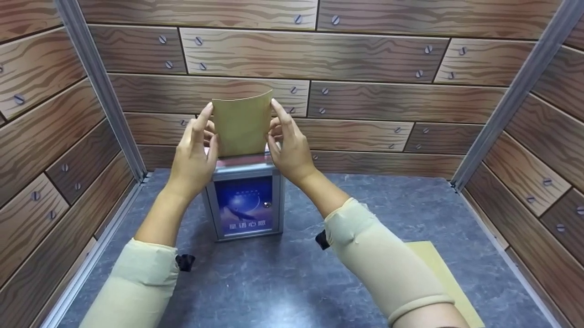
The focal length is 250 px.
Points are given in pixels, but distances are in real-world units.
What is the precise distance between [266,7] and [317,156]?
49.0 cm

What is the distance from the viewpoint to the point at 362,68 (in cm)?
69.7

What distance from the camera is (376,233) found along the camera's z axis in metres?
0.40

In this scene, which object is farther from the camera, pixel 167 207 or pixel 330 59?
pixel 330 59

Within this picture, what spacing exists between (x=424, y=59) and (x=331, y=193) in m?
0.50

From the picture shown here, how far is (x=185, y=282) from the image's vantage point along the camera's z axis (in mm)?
609

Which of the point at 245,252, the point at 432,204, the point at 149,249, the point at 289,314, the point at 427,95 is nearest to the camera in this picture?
the point at 149,249

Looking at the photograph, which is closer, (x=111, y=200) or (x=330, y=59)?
(x=330, y=59)

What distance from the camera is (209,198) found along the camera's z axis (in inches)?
22.88

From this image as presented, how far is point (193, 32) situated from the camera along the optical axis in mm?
641

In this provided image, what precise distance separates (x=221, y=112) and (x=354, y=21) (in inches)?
17.18

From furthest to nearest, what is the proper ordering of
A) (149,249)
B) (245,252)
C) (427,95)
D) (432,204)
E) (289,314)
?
1. (432,204)
2. (427,95)
3. (245,252)
4. (289,314)
5. (149,249)

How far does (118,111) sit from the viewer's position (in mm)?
770

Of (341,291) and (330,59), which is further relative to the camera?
(330,59)

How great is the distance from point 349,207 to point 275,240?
341 mm

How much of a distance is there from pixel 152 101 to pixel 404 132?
2.689 ft

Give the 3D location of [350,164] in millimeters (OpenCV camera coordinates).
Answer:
(251, 23, 912)

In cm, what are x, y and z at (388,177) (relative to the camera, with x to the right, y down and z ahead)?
(39.7, 7.2, 93.3)

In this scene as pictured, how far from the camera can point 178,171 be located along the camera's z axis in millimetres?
429

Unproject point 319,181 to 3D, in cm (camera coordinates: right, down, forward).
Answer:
(7.1, 4.3, 47.3)

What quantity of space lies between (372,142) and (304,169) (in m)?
0.46

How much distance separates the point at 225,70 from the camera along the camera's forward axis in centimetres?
69.7

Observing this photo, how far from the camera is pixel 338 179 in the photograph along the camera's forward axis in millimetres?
914
